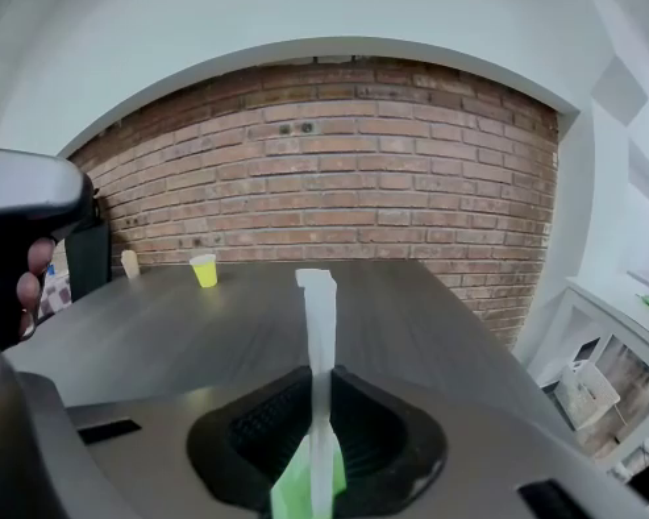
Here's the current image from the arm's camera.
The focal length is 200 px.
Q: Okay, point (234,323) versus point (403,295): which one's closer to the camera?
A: Point (234,323) sits closer.
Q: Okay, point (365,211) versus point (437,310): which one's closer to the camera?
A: Point (437,310) sits closer.
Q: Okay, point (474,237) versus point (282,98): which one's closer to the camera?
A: Point (282,98) sits closer.
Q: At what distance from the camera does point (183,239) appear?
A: The depth is 69.5cm.
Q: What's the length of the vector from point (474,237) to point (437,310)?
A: Roughly 45.2cm in a straight line.
